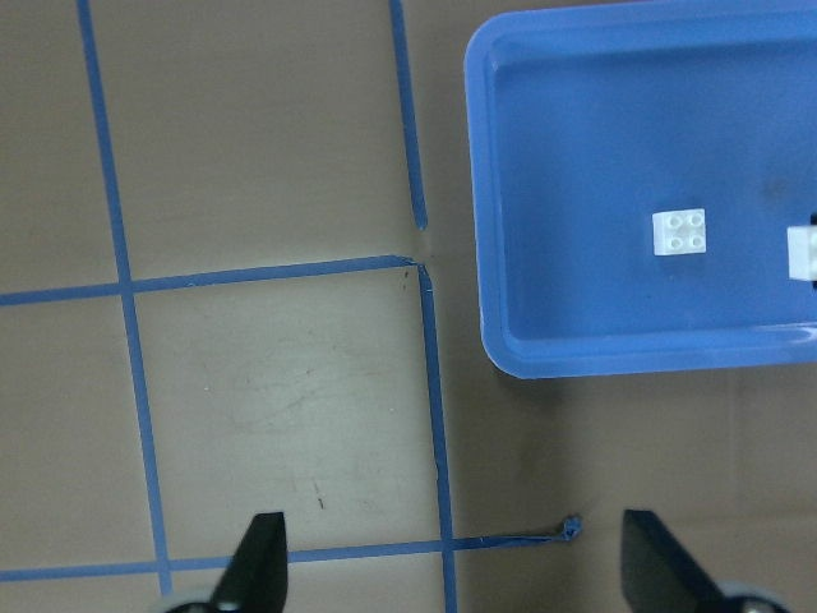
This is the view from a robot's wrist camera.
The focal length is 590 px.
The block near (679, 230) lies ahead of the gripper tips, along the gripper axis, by 11.6 in.
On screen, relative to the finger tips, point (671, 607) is lower.
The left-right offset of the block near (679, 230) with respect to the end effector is 7.4 in to the right.
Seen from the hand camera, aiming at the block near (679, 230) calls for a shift up.
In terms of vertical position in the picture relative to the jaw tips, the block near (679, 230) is further up.
